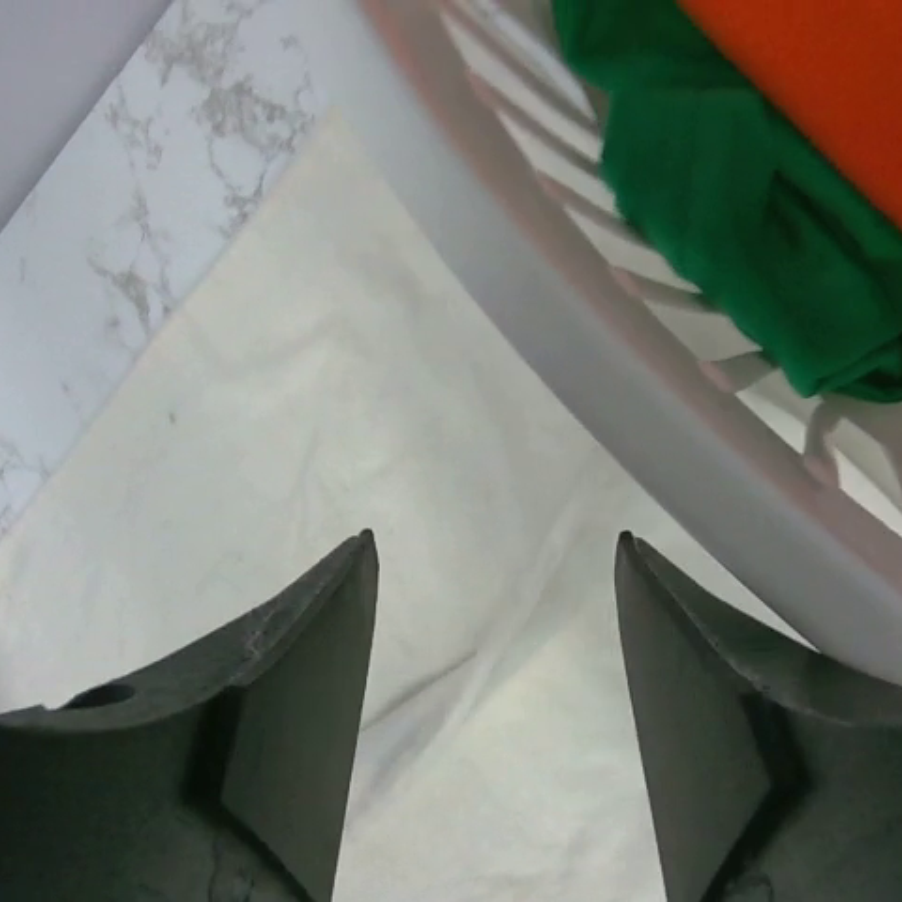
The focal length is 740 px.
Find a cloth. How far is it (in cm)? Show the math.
Position in the image: (715, 177)
Edge pixels: (671, 263), (799, 133)
Apparent size = √((799 − 671)² + (263 − 133)²) = 182 px
Physical size ≈ 4.1 cm
Distance = focal length × physical size ÷ apparent size = 740 × 4.1 ÷ 182 = 16.7 cm
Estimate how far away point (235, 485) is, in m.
0.34
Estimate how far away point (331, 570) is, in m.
0.12
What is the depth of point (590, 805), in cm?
27.9
